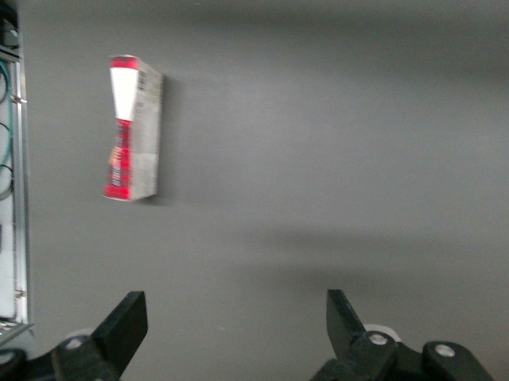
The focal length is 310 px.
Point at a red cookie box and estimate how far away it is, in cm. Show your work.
Position in the image: (131, 131)
Endpoints: (130, 201), (137, 57)
Apparent size = √((137 − 130)² + (201 − 57)²) = 144 px
Real size ≈ 21.1 cm
Distance = focal length × real size / apparent size = 310 × 21.1 / 144 = 45.4 cm
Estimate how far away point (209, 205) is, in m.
0.555
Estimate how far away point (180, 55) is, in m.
0.529
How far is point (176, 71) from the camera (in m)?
0.533
